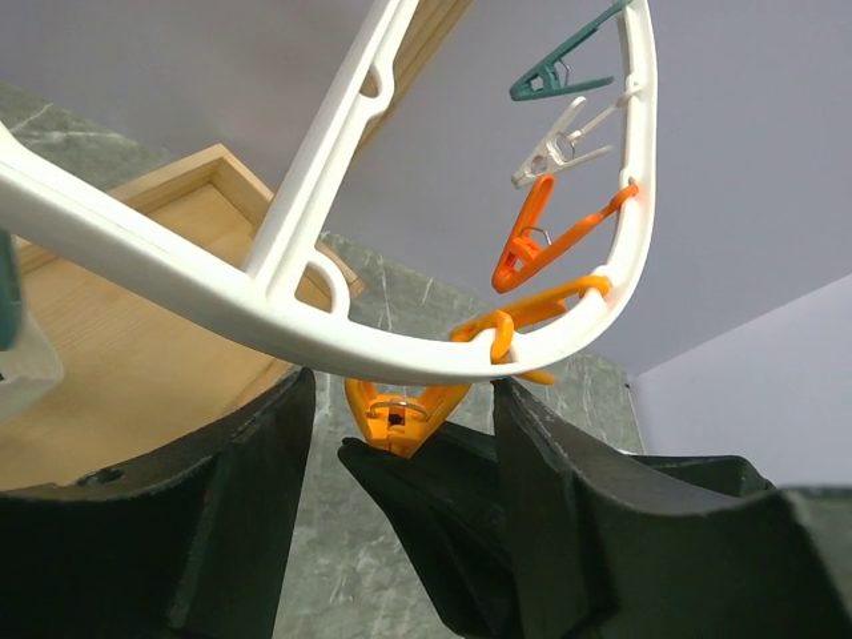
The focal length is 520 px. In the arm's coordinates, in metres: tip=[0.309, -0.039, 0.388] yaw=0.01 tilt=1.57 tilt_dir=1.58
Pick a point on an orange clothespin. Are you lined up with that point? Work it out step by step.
Orange clothespin: at (394, 425)
Spot straight below the gripper: (403, 384)
Offset right in the image ≈ 0.015 m
Offset up in the image ≈ 0.004 m
Image right, in the arm's axes = (cos(yaw), sin(yaw)) = (cos(0.01), sin(0.01)) = (1.000, 0.010)
Image up, in the arm's axes = (-sin(yaw), cos(yaw)) = (-0.010, 1.000)
Move = offset right * image right + offset up * image up = 0.015 * (1.000, 0.010) + 0.004 * (-0.010, 1.000) = (0.015, 0.004) m
Goal = tip + move = (0.309, -0.039) + (0.015, 0.004) = (0.324, -0.035) m
Distance to move = sqrt(0.015^2 + 0.004^2) = 0.016 m
Lined up (within 0.02 m)? 0.016 < 0.02, so yes
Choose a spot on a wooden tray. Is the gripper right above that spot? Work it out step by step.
Wooden tray: at (149, 376)
Spot straight below the gripper: (403, 384)
Offset right in the image ≈ -0.035 m
Offset up in the image ≈ 0.178 m
Image right, in the arm's axes = (cos(yaw), sin(yaw)) = (cos(0.01), sin(0.01)) = (1.000, 0.010)
Image up, in the arm's axes = (-sin(yaw), cos(yaw)) = (-0.010, 1.000)
Move = offset right * image right + offset up * image up = -0.035 * (1.000, 0.010) + 0.178 * (-0.010, 1.000) = (-0.037, 0.178) m
Goal = tip + move = (0.309, -0.039) + (-0.037, 0.178) = (0.272, 0.139) m
Distance to move = sqrt((-0.037)^2 + 0.178^2) = 0.182 m
Lined up (within 0.02 m)? 0.182 >= 0.02, so no
